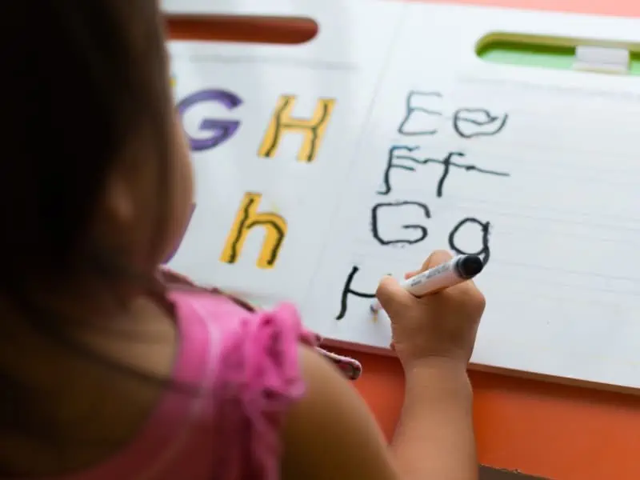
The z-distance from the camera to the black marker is 85.0 cm.
